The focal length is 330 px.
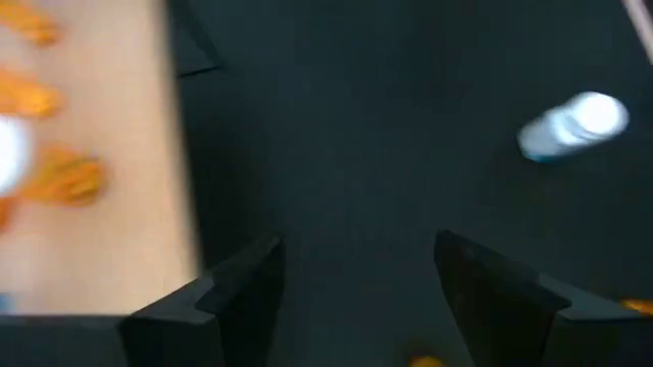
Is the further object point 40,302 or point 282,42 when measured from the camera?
point 282,42

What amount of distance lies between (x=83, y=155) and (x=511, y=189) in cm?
40.3

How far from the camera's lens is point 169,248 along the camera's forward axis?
0.224 metres

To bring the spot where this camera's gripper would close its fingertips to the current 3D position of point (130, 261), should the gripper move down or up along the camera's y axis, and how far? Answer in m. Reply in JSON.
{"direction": "down", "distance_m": 0.031}

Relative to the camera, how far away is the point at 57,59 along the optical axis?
254mm

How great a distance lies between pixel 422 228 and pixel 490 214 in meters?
0.076

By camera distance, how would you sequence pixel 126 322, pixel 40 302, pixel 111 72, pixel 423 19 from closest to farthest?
pixel 126 322, pixel 40 302, pixel 111 72, pixel 423 19

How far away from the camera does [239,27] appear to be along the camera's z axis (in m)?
0.416

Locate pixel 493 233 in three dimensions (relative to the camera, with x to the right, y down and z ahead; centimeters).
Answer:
(17.9, 5.1, 35.9)

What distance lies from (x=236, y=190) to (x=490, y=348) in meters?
0.340

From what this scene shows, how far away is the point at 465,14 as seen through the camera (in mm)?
405

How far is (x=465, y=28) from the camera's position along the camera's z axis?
402 mm

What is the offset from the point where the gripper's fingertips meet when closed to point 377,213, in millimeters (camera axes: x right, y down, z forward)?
(43, 10, 259)

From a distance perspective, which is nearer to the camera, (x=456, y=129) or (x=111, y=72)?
(x=111, y=72)

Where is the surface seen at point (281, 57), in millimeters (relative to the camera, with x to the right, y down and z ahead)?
(-59, -160, 406)

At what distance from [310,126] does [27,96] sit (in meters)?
0.250

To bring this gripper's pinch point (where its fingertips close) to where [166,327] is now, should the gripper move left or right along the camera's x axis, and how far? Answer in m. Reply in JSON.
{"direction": "left", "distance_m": 0.033}

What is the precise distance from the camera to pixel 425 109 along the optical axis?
1.268 feet

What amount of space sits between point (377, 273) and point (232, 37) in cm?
33.6

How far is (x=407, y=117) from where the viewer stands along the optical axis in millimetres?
386

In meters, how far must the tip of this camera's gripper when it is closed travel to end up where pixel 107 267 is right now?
0.200

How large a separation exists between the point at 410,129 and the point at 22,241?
1.183 ft

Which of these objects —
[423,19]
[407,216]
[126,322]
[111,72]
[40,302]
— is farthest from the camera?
[423,19]

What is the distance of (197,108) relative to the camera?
0.399 meters

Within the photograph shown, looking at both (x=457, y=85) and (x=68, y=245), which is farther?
(x=457, y=85)

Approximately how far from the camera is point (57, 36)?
0.257 m

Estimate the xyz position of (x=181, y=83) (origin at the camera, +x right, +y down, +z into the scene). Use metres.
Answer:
(-0.183, -0.129, 0.406)
